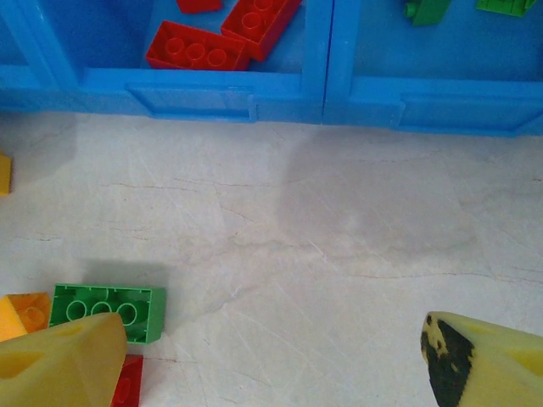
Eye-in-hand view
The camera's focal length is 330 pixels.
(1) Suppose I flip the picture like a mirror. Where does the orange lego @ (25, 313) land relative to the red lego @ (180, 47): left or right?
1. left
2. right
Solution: 2
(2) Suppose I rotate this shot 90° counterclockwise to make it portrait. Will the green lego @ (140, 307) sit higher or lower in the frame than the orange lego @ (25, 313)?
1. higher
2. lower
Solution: 1
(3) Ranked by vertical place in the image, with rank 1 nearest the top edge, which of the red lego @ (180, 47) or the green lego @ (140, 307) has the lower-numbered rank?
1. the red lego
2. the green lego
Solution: 1
